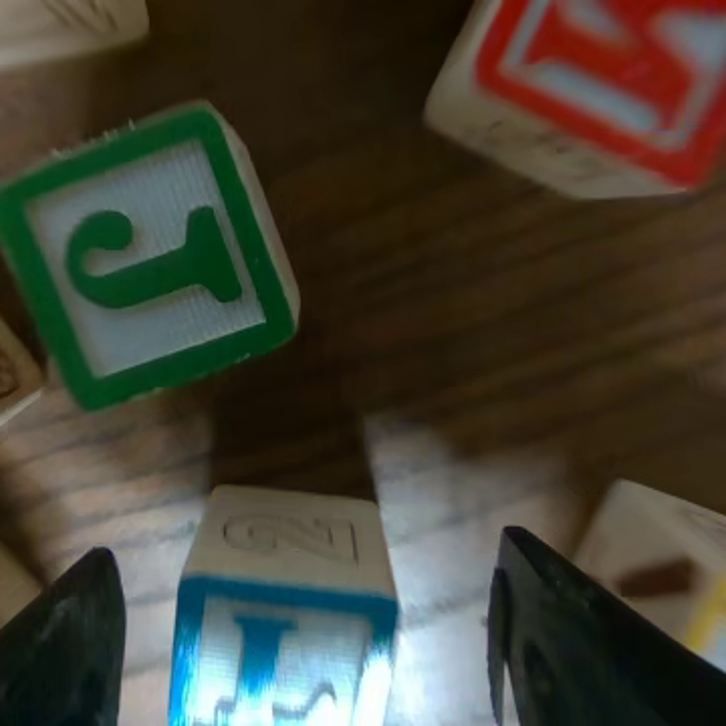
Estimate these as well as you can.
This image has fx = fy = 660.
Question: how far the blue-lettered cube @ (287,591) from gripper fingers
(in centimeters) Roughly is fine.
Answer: Approximately 1 cm.

